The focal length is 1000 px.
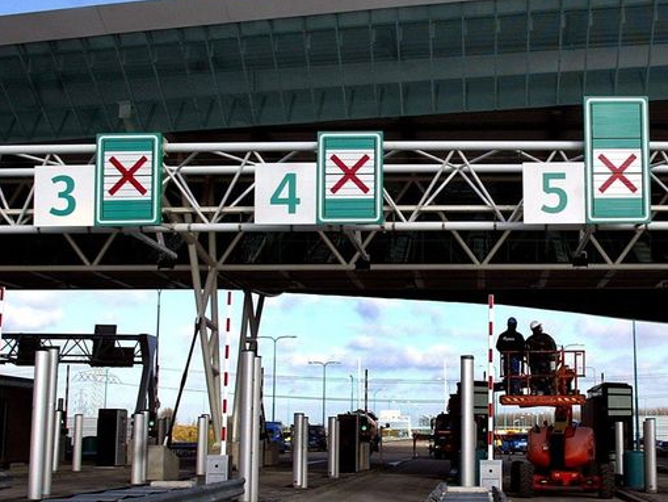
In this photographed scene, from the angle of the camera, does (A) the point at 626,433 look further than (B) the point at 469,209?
Yes

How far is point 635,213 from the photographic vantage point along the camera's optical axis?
1791 cm

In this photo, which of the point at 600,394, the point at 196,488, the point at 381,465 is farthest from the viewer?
the point at 381,465

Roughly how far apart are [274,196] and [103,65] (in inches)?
333

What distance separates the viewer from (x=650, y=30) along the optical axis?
22.6 meters

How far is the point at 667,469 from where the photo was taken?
41230 mm

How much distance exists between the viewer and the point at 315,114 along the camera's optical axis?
25560 millimetres

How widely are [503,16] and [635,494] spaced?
12.0m

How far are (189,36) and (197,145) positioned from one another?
486 centimetres

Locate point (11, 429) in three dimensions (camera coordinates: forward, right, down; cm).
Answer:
(4724, -1475, 821)

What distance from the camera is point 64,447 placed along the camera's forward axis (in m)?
47.8

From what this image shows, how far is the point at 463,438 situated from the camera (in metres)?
12.1

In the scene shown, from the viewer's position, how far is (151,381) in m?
46.2

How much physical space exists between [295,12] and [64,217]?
7.50 meters

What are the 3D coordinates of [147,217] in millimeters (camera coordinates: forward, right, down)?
(19445, -3505, -621)

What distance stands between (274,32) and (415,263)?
27.3ft

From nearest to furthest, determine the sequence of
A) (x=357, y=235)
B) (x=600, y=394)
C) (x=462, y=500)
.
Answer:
(x=462, y=500) → (x=357, y=235) → (x=600, y=394)

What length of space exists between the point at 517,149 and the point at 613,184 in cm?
234

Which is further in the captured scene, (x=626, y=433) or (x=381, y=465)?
(x=381, y=465)

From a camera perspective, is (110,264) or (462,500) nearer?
(462,500)

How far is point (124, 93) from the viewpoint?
26.3m

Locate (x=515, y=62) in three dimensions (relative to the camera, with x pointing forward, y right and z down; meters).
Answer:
(23.77, 4.33, -4.50)

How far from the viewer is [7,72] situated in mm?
26517
